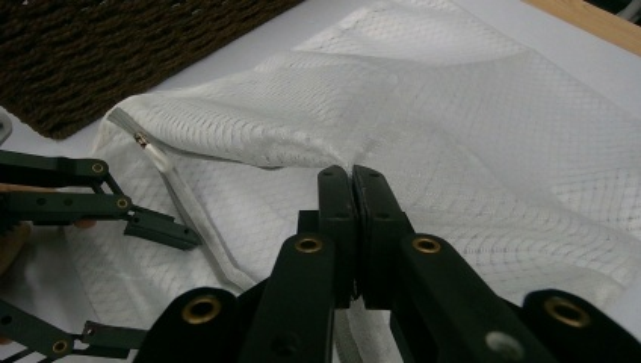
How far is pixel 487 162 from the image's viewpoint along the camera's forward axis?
0.745 ft

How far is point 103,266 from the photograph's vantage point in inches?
8.02

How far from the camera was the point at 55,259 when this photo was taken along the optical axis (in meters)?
0.21

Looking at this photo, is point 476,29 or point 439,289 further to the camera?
point 476,29

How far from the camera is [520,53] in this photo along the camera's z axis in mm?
274

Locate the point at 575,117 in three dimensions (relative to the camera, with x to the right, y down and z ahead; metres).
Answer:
(0.193, -0.048, 0.246)

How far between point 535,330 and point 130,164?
0.796 feet

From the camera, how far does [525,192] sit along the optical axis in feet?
0.69

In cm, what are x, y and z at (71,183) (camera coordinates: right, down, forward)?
(-13.0, 0.1, 17.1)

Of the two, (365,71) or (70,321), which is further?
(365,71)

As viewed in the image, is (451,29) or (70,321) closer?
(70,321)

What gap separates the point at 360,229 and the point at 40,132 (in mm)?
267

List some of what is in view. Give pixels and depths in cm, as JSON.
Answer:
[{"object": "basket", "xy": [114, 52], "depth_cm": 23.3}]

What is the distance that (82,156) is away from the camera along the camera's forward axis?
24.3 cm

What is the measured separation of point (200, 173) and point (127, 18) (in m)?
0.12

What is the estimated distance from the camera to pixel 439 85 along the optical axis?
0.26 m

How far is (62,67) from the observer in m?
0.22

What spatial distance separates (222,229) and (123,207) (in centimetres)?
6.0
